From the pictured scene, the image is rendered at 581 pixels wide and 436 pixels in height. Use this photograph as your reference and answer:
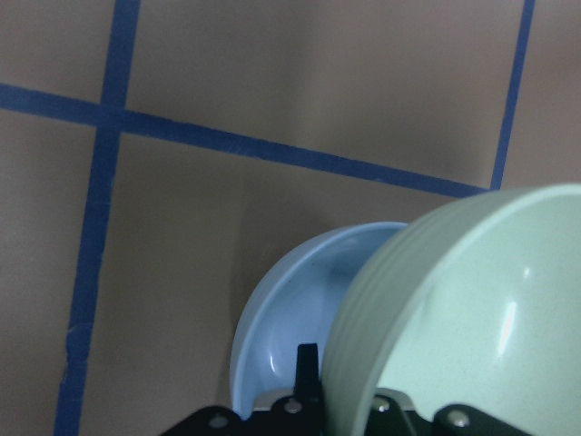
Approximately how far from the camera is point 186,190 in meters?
0.201

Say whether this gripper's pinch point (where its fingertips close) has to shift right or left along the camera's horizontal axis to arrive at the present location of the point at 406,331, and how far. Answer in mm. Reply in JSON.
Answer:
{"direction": "right", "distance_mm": 33}

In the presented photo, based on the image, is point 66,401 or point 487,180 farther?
point 487,180

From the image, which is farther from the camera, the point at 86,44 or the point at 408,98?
the point at 408,98

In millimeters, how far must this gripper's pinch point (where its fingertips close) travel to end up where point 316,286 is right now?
68

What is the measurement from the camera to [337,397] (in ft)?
0.381

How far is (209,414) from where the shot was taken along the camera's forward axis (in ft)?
0.350

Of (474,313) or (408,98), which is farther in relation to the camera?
(408,98)

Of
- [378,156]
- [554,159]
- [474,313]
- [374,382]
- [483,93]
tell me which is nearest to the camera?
[374,382]

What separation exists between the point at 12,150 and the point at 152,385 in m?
0.123

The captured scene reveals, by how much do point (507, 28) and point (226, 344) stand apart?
264mm

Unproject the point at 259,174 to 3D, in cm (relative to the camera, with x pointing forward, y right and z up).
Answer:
(21.5, -1.7, 2.3)

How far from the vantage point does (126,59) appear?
184 millimetres

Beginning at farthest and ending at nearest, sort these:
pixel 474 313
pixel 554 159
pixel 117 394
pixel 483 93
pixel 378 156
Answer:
pixel 554 159 > pixel 483 93 > pixel 378 156 > pixel 117 394 > pixel 474 313

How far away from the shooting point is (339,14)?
0.733ft

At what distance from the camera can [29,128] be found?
172 millimetres

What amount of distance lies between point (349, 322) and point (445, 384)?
0.265 feet

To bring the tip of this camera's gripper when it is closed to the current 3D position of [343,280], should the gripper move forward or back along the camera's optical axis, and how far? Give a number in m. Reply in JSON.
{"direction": "forward", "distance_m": 0.067}

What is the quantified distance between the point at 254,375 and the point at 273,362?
25 millimetres

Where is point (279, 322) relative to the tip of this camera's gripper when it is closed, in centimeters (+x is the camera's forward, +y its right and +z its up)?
(5.6, -1.9, 0.5)

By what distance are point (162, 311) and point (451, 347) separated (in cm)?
13.2

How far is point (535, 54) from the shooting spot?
287 mm

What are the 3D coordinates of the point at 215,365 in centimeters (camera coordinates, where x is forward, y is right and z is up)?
(21.7, -4.0, -7.5)

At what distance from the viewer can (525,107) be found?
28.9cm

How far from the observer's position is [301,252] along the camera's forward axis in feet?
0.648

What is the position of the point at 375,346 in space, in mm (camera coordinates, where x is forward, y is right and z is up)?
(108, 21, -33)

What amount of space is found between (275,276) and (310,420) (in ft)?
0.297
